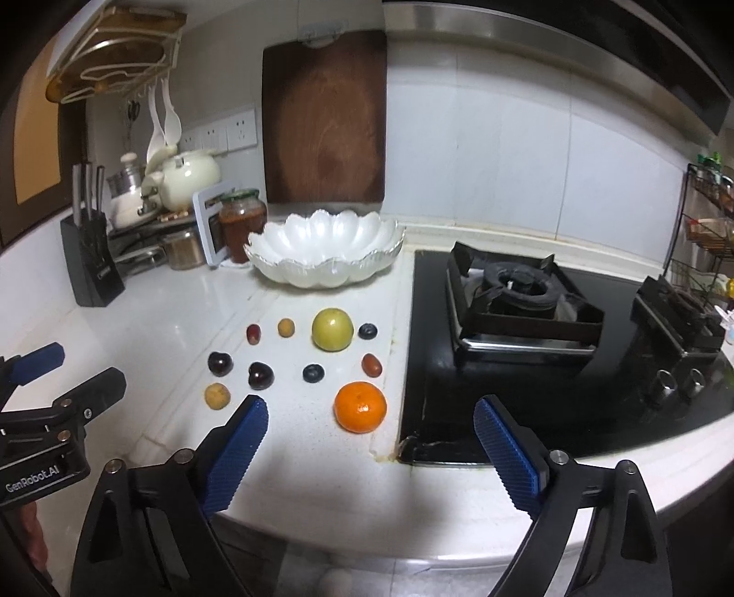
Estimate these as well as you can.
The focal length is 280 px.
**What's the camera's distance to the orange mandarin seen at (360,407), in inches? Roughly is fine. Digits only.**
9

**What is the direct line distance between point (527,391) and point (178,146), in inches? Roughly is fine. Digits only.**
36

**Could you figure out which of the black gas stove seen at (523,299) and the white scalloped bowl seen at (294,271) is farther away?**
white scalloped bowl

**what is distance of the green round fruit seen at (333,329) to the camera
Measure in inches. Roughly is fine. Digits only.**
12

